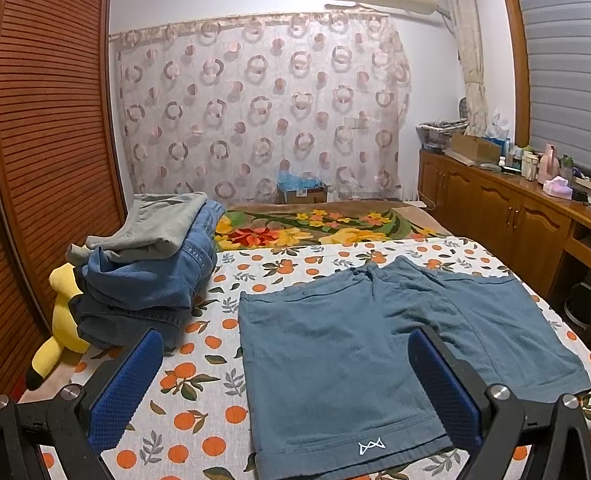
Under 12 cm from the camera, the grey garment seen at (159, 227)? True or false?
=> false
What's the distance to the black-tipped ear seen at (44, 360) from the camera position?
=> 44.2 cm
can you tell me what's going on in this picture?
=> two gripper jaws with blue pads reach over a bed with a fruit-print sheet, where a blue-grey garment is spread out near a stack of folded clothes and a yellow plush toy.
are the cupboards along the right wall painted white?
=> no, they're brown wood
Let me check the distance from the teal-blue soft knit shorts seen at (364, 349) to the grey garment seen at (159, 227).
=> 25.5 cm
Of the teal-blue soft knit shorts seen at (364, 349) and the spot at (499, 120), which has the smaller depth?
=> the teal-blue soft knit shorts seen at (364, 349)
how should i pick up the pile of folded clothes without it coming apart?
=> support it from underneath with both hands
